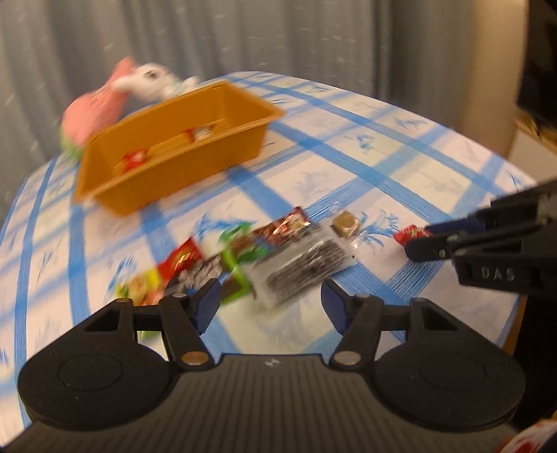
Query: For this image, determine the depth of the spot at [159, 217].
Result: Roughly 0.29m from the viewpoint.
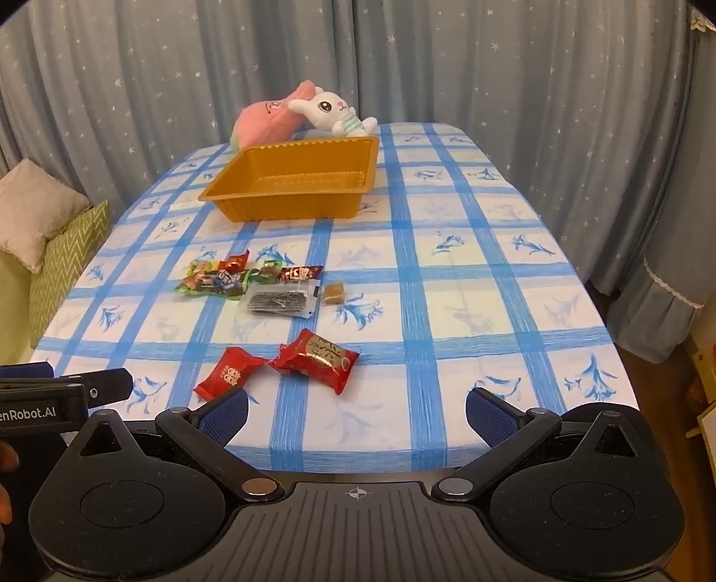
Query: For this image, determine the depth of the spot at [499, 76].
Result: Roughly 0.75m from the viewpoint.
